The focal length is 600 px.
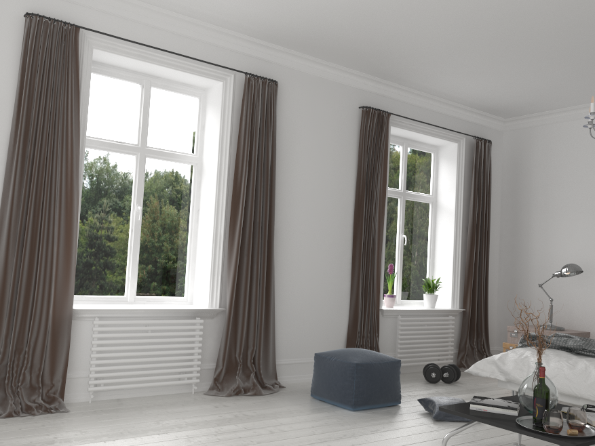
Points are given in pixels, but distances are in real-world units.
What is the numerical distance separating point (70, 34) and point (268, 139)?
177 centimetres

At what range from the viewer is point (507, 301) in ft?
23.9

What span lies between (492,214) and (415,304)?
5.00ft

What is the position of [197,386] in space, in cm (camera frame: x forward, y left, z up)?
(492, 82, -134)

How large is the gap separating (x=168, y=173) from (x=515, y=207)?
14.2 feet

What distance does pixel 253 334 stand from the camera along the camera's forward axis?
5.06 meters

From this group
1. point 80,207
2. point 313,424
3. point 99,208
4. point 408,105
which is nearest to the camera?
point 313,424

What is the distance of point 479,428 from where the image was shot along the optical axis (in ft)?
13.8

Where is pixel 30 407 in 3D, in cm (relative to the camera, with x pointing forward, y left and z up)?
(393, 174, -121)

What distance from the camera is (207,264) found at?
512 cm

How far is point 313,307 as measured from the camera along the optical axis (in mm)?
5680

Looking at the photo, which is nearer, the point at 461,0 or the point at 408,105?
the point at 461,0

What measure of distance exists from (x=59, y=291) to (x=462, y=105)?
4.85m

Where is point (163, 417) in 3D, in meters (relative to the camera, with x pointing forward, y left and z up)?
(4.04, 0.90, -1.31)

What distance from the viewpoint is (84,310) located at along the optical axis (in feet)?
14.2

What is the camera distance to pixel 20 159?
13.4 feet

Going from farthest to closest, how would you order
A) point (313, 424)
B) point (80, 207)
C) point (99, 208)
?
point (99, 208) → point (80, 207) → point (313, 424)

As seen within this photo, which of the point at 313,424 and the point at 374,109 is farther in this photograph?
the point at 374,109

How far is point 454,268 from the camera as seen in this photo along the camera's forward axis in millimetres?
6964

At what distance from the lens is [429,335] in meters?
6.49

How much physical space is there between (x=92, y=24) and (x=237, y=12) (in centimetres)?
110

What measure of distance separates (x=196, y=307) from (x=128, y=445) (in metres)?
1.70
